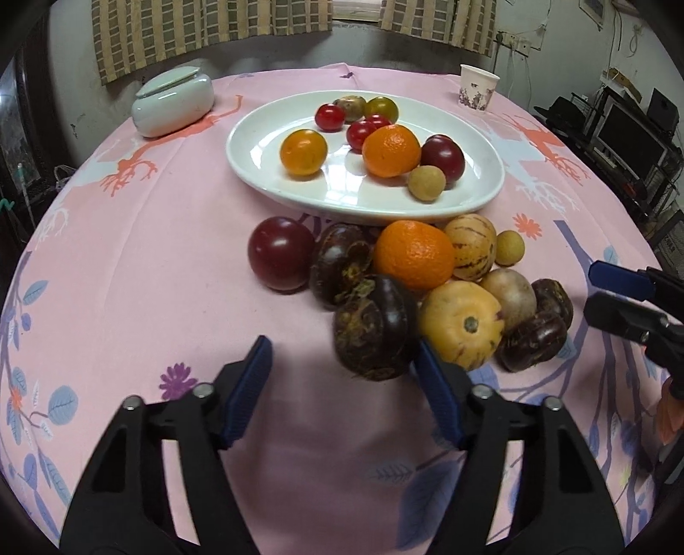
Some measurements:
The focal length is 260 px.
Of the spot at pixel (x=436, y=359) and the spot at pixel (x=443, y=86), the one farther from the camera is the spot at pixel (x=443, y=86).
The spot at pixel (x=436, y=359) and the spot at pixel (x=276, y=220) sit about 10 centimeters from each other.
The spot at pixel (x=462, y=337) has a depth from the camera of 11 centimeters.
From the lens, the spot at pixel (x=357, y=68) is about 47 centimeters away.
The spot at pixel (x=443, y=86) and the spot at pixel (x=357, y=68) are 20 centimeters apart.
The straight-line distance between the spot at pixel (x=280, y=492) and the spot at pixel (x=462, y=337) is 11 centimeters.
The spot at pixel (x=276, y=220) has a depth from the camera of 14 centimeters.
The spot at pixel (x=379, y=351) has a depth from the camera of 10 centimeters.
